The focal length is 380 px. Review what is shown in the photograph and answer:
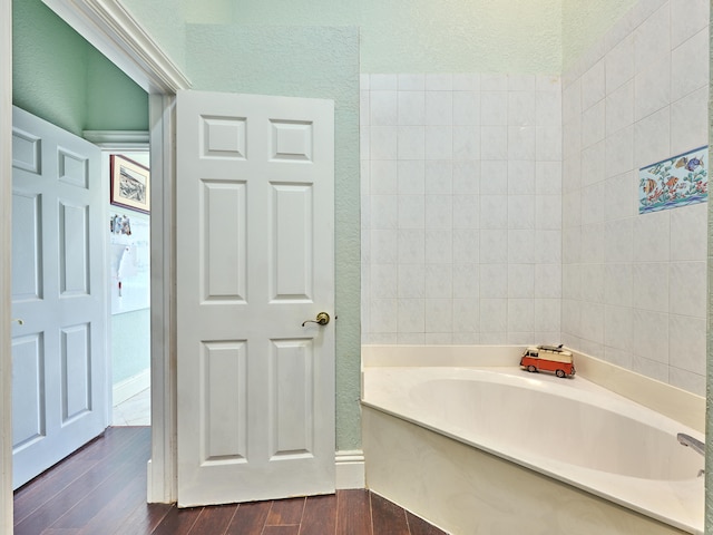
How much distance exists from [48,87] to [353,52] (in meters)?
1.76

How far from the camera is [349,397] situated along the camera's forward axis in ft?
6.47

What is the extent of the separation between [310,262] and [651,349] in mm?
1652

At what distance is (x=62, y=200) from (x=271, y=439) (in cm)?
190

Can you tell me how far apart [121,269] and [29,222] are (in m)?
1.57

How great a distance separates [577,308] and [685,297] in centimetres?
77

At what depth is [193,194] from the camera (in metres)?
1.80

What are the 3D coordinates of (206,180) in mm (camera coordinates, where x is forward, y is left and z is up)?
(1817, 709, 414)

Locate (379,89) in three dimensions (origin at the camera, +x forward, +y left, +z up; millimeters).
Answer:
(2535, -151, 1172)

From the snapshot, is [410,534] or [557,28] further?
[557,28]

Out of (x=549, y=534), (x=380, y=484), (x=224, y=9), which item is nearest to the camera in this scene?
(x=549, y=534)

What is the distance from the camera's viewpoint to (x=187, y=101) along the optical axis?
5.87 feet

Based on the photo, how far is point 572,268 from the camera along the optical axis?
241 cm

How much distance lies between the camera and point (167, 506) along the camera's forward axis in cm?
181

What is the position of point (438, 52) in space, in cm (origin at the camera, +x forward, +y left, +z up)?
(256, -54, 143)

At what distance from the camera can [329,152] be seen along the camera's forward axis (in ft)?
6.24

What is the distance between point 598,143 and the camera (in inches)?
84.4

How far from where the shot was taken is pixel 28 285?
2076mm

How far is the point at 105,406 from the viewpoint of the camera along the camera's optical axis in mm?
2693

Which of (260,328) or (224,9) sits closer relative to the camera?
(260,328)

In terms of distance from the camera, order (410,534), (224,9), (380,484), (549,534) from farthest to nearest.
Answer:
(224,9) → (380,484) → (410,534) → (549,534)

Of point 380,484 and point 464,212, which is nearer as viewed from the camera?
point 380,484

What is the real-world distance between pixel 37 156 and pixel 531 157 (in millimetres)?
2956
